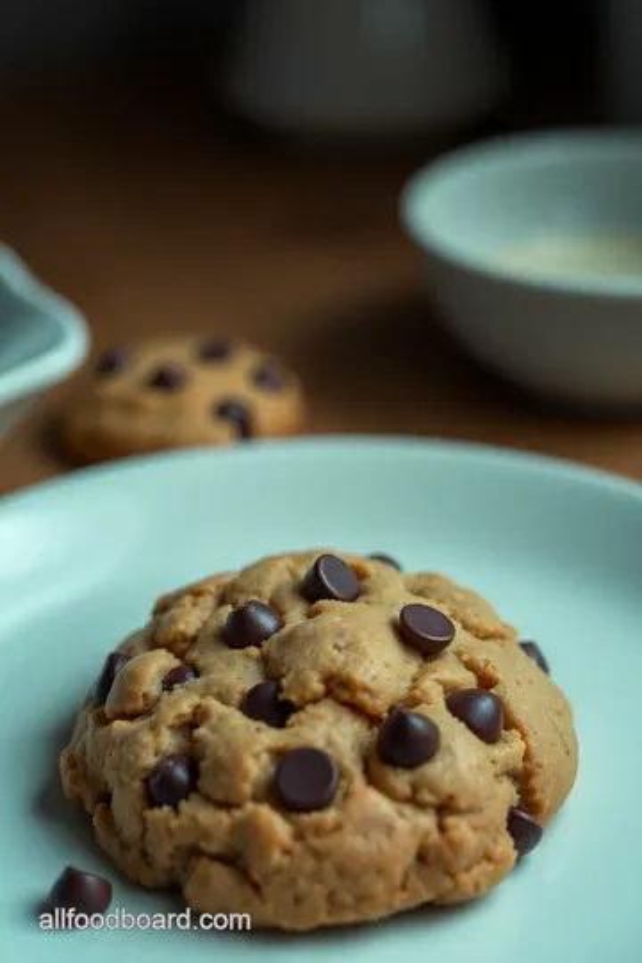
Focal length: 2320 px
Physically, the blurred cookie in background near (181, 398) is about 53mm in length.
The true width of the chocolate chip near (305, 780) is 10mm.
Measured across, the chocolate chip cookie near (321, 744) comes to 79mm.
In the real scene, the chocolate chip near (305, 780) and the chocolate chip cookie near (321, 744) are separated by 9mm, point to point.
